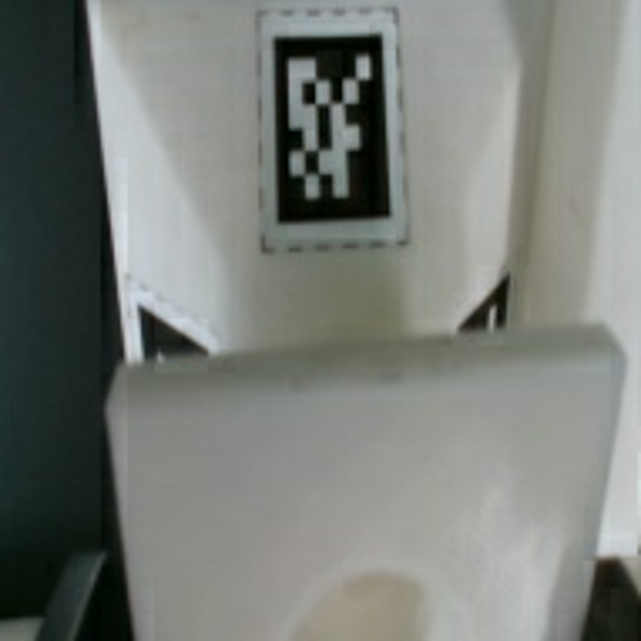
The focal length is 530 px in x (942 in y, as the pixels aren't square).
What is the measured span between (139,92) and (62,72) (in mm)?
17

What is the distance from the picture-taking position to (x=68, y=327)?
0.118 metres

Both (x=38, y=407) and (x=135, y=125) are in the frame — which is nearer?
(x=135, y=125)

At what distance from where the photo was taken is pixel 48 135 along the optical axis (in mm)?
107

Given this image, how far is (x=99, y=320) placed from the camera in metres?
0.118

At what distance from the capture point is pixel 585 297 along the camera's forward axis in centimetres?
9.1

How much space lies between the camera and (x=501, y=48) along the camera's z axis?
97mm

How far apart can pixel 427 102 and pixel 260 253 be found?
0.120 ft

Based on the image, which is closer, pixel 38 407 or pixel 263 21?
pixel 263 21

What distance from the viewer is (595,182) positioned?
0.088 meters

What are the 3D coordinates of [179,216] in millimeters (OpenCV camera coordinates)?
(-28, -12, 104)

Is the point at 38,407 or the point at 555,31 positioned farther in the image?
the point at 38,407

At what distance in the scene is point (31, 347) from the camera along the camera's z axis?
11.9 cm

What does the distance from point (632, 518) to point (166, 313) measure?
9.5cm

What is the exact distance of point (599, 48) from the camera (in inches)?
3.40

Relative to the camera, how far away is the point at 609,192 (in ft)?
0.285

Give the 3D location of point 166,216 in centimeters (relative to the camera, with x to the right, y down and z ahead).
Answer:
(-3.0, -1.2, 10.5)

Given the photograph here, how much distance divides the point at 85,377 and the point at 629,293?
0.111 meters

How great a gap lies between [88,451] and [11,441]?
1.7 cm

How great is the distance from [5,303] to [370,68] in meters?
0.083

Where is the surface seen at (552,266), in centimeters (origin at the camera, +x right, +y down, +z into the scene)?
(4.3, -0.6, 9.8)
